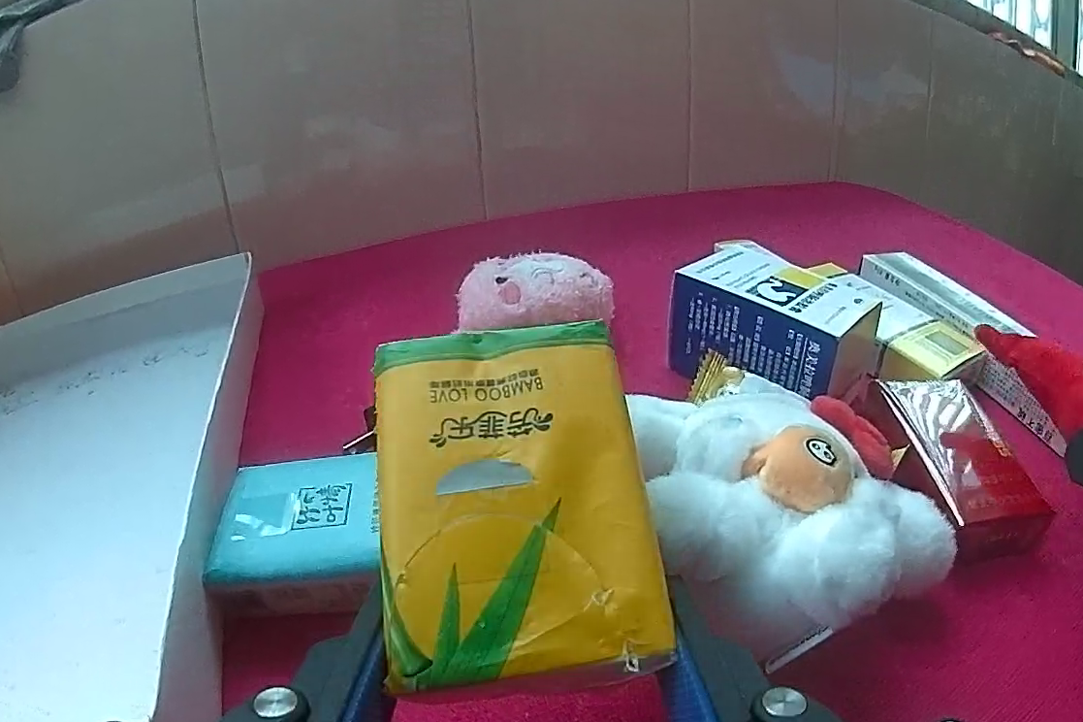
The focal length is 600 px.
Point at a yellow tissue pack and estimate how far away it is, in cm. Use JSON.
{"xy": [518, 539], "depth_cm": 10.3}
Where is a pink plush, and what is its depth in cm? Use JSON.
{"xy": [534, 289], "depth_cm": 25.9}
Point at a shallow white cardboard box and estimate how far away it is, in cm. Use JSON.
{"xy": [39, 504], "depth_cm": 20.6}
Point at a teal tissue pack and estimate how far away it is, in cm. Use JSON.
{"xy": [297, 543], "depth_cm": 16.1}
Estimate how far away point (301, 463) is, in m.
0.189
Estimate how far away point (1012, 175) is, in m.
0.676
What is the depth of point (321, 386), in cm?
27.6
